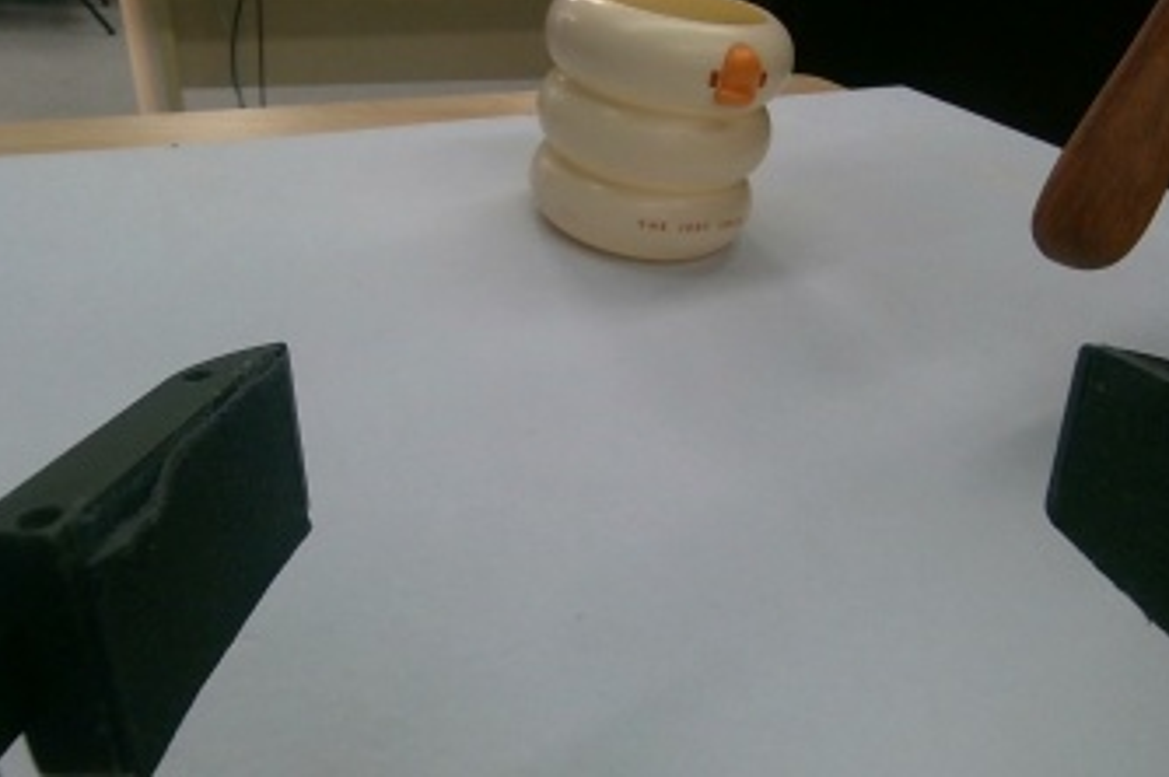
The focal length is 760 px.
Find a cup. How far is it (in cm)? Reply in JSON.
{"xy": [670, 50], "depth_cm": 27.9}
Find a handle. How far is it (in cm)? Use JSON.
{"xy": [1107, 183], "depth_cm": 21.3}
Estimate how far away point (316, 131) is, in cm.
44.5
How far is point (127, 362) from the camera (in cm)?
23.4
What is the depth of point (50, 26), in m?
2.55
